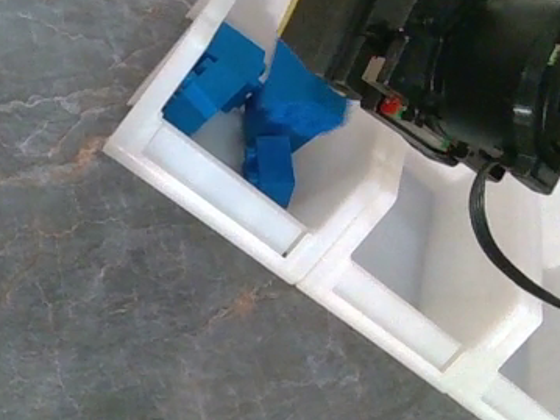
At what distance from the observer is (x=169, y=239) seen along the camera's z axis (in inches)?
12.43

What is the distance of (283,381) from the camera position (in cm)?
32.6

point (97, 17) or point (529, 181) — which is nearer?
point (529, 181)

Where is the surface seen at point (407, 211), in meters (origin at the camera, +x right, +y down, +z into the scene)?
(0.092, 0.001, 0.452)

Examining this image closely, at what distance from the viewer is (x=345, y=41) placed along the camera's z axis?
0.775 ft

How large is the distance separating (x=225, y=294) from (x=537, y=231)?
0.20 metres

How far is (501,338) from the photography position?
0.35 m

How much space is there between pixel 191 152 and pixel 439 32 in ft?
0.41

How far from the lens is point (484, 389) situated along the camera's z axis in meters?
0.36

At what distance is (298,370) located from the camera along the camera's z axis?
0.34 m

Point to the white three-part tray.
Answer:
(222, 197)

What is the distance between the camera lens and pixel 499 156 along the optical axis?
21.8cm

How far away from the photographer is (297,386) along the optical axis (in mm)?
331

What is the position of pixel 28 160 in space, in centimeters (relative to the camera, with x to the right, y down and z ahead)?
(-11.9, -2.4, 28.3)

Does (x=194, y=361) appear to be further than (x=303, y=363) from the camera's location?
No

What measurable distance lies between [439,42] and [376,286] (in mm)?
149

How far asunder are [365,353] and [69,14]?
0.26 meters

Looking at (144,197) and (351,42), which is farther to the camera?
(144,197)
